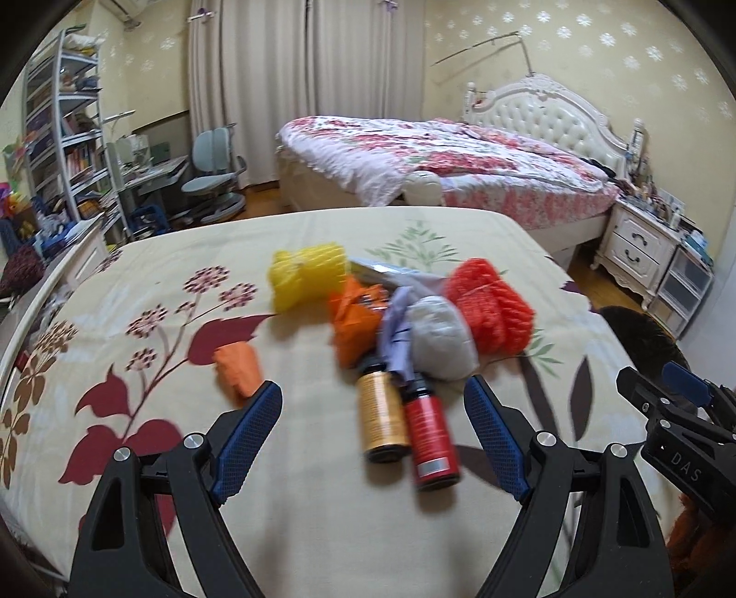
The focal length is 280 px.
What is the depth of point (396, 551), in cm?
10.2
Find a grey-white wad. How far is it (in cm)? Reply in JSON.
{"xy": [441, 338], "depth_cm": 15.9}
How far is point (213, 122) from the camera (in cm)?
185.0
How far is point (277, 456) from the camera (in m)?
0.142
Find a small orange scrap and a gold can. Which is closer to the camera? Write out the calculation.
Small orange scrap: at (237, 370), depth ≈ 17.0 cm
Gold can: at (382, 418), depth ≈ 14.3 cm
Comparison: 14.3 < 17.0
Answer: gold can
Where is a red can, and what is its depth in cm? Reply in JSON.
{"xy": [430, 439], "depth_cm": 13.2}
